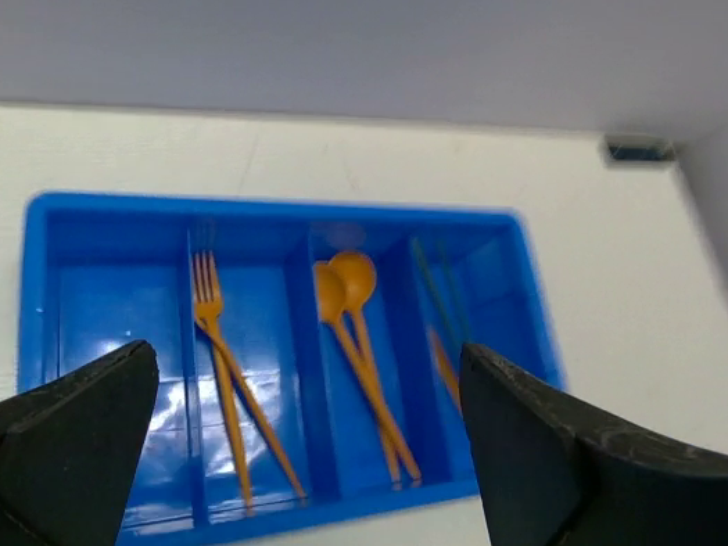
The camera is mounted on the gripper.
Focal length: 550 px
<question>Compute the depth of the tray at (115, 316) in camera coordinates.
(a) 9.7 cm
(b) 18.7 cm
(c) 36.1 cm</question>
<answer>c</answer>
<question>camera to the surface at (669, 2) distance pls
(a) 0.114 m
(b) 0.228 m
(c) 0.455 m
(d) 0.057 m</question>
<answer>c</answer>
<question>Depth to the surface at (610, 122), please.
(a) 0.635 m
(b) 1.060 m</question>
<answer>a</answer>
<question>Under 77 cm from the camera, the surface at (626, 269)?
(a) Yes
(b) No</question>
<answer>a</answer>
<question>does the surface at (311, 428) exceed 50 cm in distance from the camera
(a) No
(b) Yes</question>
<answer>a</answer>
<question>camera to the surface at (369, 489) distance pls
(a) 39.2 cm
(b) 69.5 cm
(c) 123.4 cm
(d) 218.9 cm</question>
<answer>a</answer>
